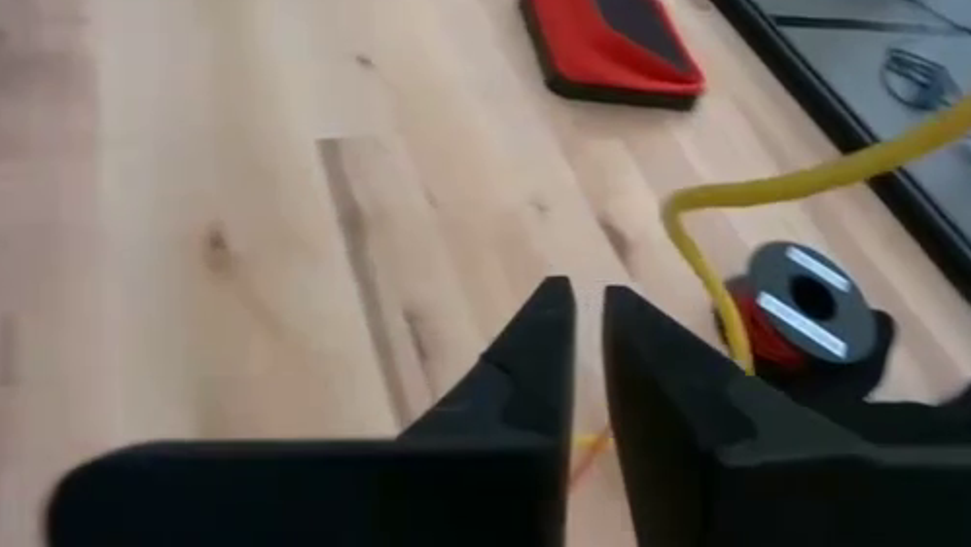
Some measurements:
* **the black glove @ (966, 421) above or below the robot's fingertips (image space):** Below.
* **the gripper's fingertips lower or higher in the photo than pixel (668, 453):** Higher.
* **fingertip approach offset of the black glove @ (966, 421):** 14.5 cm.
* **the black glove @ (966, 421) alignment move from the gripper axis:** 19.6 cm to the right, then 14.7 cm down.
